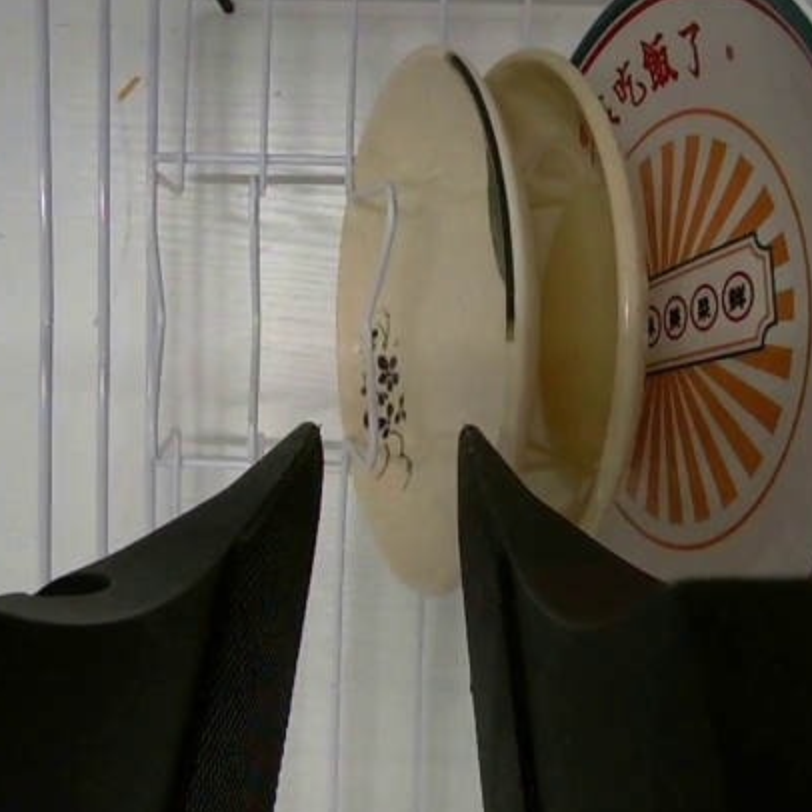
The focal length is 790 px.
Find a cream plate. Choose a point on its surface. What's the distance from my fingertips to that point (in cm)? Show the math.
Where the fingertips would meet: at (389, 443), depth ≈ 14.9 cm
Cream plate: at (579, 139), depth ≈ 18.1 cm
Forward = object depth - fingertip depth = 18.1 - 14.9 = 3.2 cm
Right of the fingertips ≈ 4.3 cm
Down from the fingertips ≈ -6.7 cm
Straight-line distance = sqrt(forward^2 + right^2 + down^2) = sqrt(3.2^2 + 4.3^2 + (-6.7)^2) = 8.6 cm
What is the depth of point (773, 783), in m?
0.029
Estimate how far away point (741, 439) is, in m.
0.175
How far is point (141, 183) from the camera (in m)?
0.305
